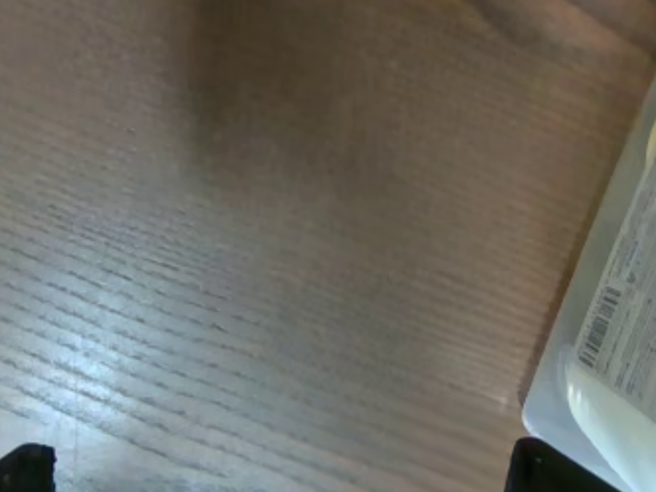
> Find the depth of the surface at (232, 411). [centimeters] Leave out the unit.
23
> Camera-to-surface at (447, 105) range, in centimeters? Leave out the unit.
23
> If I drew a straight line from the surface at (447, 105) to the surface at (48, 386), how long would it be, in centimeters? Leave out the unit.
17
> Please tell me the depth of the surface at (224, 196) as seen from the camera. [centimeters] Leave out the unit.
22
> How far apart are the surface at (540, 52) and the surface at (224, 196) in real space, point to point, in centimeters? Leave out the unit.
12
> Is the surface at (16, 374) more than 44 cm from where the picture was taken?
No
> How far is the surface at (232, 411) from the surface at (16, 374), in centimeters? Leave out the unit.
8
